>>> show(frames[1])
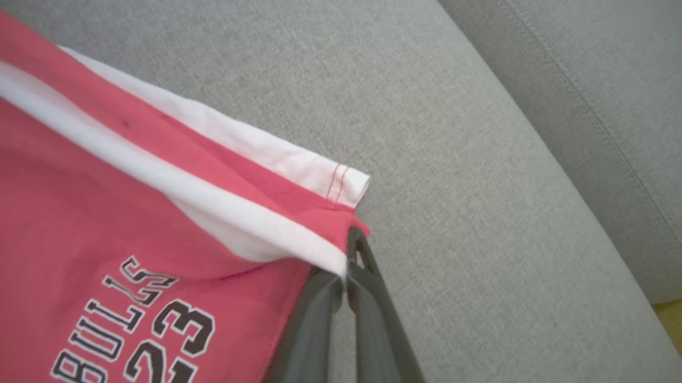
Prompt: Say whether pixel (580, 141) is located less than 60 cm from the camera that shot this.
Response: Yes.

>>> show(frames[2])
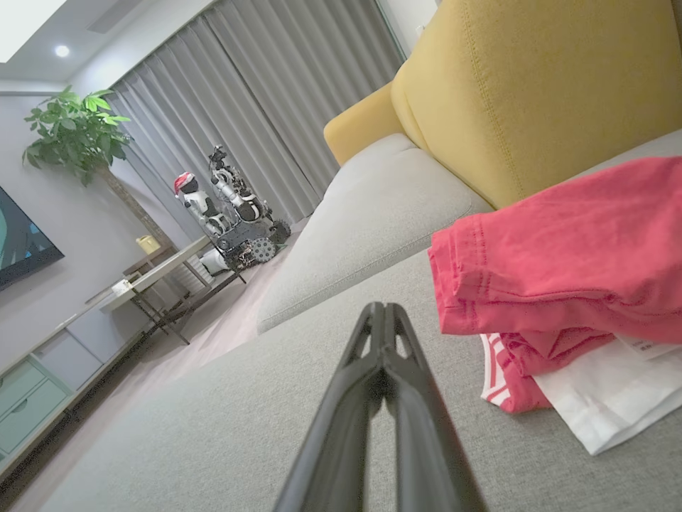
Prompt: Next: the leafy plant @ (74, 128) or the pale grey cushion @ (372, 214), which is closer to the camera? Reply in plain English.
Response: The closer one is the pale grey cushion.

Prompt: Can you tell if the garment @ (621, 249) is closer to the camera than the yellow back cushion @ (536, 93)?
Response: Yes.

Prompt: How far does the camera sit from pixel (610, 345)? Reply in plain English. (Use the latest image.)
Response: Approximately 18.3 cm.

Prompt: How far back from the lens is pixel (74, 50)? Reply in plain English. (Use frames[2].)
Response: Maybe 333.4 cm.

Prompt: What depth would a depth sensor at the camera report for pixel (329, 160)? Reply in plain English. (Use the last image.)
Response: 379.5 cm from the camera.

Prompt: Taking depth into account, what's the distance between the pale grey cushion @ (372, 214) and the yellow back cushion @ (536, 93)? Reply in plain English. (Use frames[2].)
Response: I get 42.7 cm.

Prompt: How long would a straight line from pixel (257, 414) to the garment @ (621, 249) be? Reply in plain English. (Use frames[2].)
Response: Close to 33.1 cm.

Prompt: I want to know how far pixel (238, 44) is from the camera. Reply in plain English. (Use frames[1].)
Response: That's 15.2 cm.

